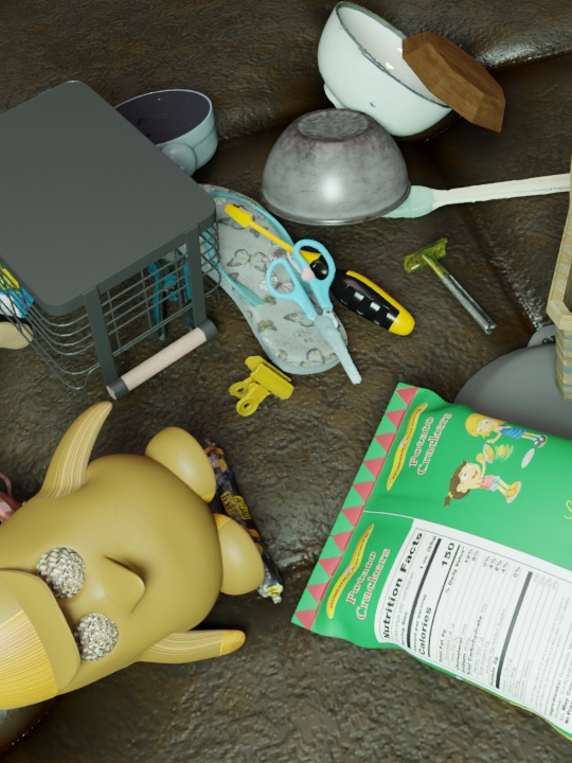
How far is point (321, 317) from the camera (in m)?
0.810
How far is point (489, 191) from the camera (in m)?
0.923
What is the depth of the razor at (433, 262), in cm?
85.4
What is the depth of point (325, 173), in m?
0.884
